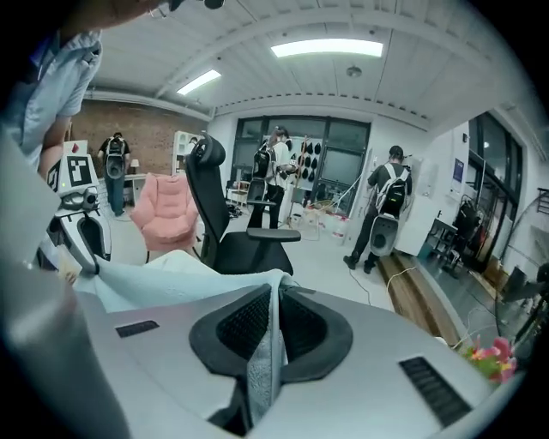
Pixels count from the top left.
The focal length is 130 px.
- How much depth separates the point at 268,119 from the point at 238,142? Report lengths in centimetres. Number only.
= 50
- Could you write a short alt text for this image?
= Fisheye view from a gripper of a bright workshop-like room with people wearing backpacks.
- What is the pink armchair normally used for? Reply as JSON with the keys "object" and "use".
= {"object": "pink armchair", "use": "sitting and relaxing"}
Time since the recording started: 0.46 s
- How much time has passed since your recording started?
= 0.46 s have passed since the recording started.
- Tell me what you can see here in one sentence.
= My gripper is holding a pale cloth in the foreground, with a black office chair, a pink armchair and several people standing around a room with a brick wall and large windows behind.
